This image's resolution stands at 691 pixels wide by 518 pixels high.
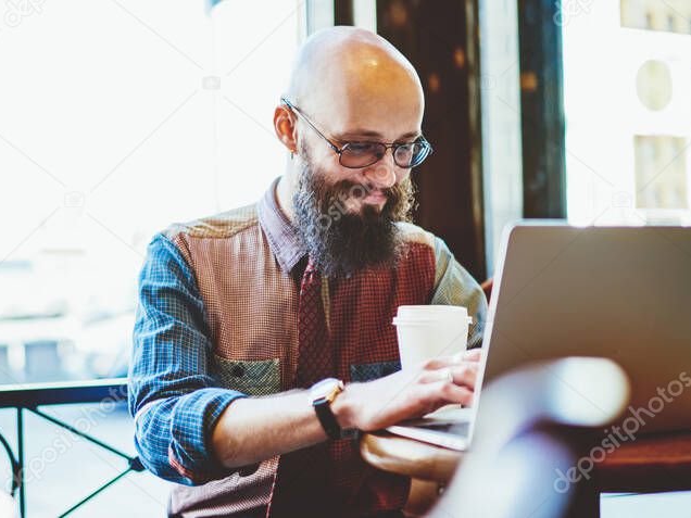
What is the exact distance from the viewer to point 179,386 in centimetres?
121

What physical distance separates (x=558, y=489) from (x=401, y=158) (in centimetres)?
67

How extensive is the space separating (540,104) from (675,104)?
1.42 feet

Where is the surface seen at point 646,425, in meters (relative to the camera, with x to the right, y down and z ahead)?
(0.37, 0.20, 0.99)

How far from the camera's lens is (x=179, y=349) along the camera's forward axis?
1258 mm

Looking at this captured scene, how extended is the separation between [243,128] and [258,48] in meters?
0.24

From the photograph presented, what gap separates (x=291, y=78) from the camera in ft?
5.02

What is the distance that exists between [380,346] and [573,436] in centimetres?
62

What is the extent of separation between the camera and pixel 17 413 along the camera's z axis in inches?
67.5

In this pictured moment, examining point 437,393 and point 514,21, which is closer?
point 437,393

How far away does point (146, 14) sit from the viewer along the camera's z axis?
2.00 meters

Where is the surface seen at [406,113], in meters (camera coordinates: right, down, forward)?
(0.11, -0.26, 1.40)

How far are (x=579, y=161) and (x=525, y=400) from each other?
5.55 feet

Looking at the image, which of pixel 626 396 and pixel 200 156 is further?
pixel 200 156

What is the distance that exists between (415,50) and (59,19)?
0.96 metres

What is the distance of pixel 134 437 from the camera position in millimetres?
1287

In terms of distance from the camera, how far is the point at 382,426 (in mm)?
977

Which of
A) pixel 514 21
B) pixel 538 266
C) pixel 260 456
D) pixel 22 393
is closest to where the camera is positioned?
pixel 538 266

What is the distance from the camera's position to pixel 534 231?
814 mm

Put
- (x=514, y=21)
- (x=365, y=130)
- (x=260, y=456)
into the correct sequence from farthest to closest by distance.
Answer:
(x=514, y=21), (x=365, y=130), (x=260, y=456)

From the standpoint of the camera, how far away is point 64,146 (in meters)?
1.87

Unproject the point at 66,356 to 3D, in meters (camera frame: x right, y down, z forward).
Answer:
(-0.71, 0.25, 1.96)

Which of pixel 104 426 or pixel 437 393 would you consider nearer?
pixel 437 393
